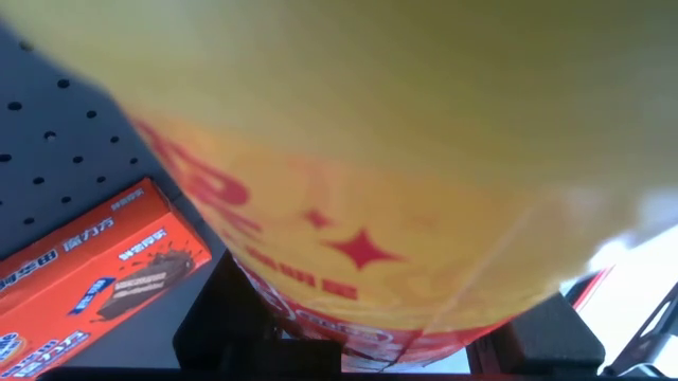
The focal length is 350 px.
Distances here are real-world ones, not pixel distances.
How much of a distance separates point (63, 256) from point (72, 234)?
15 mm

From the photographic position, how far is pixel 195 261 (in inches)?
12.08

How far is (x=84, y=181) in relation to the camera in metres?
0.23

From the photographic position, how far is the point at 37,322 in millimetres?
225

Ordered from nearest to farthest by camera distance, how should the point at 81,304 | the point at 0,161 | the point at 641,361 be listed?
1. the point at 0,161
2. the point at 81,304
3. the point at 641,361

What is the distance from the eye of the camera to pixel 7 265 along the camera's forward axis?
0.21 m

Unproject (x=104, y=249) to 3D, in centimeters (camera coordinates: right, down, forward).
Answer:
(-15.3, 3.6, 22.4)

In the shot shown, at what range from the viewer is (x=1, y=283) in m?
0.21

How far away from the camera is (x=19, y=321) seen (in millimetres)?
213

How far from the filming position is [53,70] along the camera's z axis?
6.81 inches

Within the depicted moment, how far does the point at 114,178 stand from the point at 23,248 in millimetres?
69

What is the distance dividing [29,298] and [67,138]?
0.332 feet

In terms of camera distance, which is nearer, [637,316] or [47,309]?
[47,309]

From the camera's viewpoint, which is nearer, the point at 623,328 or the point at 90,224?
the point at 90,224

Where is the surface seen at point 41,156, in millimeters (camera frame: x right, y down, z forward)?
(-171, -22, 196)

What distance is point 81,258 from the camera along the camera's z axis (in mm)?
220

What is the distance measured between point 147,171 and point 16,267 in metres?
0.10

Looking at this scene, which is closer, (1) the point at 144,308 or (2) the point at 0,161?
(2) the point at 0,161

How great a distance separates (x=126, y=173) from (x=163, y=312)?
0.13 m

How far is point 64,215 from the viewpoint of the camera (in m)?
0.23

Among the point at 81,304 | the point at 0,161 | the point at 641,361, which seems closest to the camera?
the point at 0,161

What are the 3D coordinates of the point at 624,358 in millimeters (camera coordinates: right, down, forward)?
(338, 194, 404)

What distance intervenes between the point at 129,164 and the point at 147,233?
0.05 m
